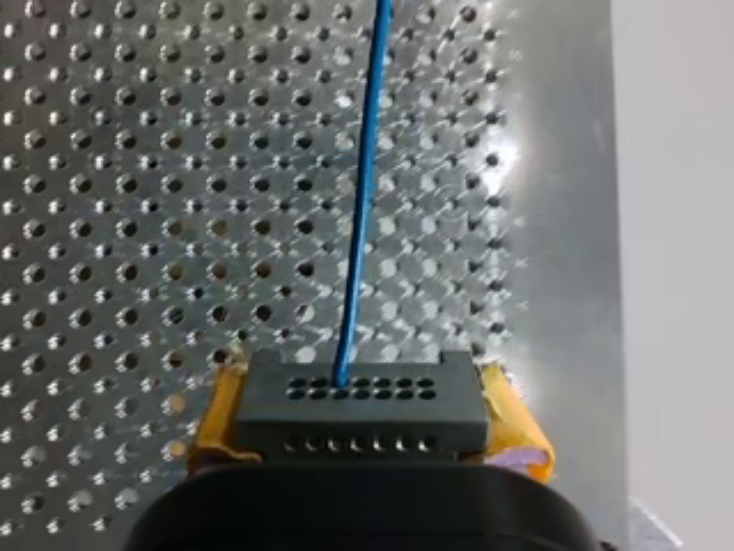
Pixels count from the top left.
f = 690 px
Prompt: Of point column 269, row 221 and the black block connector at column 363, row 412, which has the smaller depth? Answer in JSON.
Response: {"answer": "black block connector at column 363, row 412"}

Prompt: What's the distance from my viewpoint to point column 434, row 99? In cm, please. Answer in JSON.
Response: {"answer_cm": 33.4}

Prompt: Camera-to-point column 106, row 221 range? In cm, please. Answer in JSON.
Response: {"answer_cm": 31.0}

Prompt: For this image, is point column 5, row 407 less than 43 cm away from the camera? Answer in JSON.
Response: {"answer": true}

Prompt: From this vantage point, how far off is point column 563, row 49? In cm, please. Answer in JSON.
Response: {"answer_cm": 34.3}

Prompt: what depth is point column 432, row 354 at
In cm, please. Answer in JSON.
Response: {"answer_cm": 32.2}

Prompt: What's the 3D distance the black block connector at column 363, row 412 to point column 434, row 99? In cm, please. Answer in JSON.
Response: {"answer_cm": 24.9}

